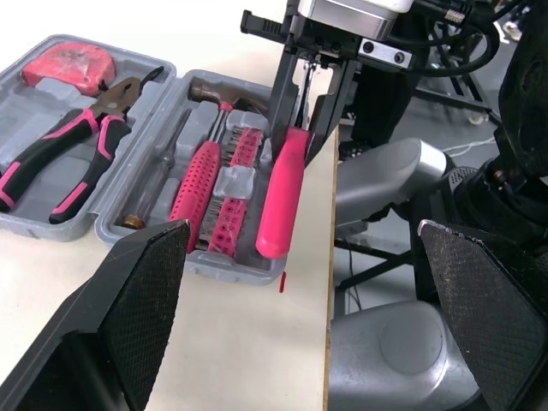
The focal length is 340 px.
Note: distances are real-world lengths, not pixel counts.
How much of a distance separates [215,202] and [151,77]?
0.153m

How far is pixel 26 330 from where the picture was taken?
0.179m

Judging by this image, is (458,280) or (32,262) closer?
(458,280)

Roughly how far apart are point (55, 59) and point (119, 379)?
32.1cm

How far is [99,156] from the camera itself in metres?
0.242

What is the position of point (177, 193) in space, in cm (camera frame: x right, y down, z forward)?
(-7.1, -0.9, 24.8)

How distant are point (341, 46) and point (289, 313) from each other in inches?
6.52

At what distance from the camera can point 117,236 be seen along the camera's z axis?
0.203 metres

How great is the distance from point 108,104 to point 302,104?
0.160 metres

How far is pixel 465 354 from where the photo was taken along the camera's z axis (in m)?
0.080

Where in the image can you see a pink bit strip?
[229, 222]

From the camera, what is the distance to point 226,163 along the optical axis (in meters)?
0.269

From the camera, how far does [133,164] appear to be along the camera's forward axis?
0.788 ft

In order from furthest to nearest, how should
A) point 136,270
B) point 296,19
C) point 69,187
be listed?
point 69,187 > point 296,19 > point 136,270

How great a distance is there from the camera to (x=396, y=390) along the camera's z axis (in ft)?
0.909

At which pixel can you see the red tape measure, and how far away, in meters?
(73, 61), 0.291 meters

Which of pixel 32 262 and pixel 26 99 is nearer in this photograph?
pixel 32 262

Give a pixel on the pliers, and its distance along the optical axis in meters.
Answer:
[64, 150], 0.245 meters

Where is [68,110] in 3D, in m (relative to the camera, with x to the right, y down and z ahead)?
(-0.167, -0.078, 0.271)

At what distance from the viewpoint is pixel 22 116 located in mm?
259

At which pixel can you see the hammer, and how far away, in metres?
(198, 184), 0.244 metres
